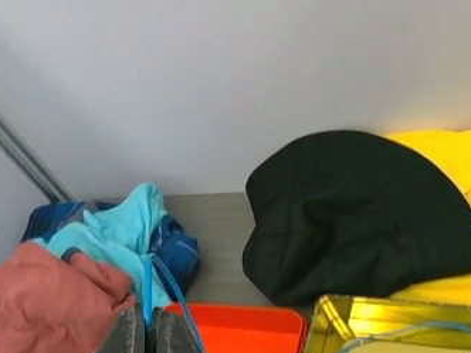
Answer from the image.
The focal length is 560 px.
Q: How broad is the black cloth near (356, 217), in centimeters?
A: ~22.0 centimeters
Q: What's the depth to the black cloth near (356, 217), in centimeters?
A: ~59.9 centimeters
